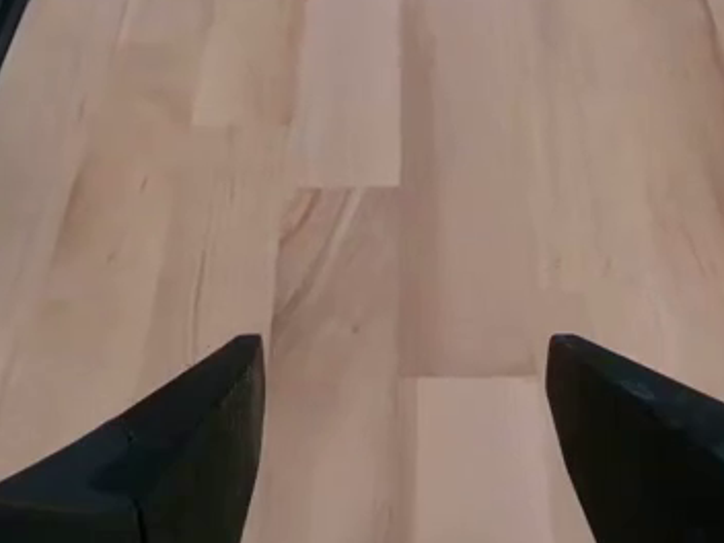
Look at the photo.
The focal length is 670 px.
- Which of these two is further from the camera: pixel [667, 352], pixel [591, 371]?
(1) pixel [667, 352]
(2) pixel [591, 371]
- 1
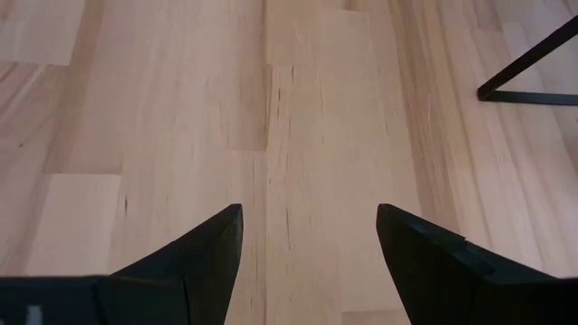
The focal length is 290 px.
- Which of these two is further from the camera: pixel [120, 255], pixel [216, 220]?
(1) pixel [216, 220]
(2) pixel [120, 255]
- 2
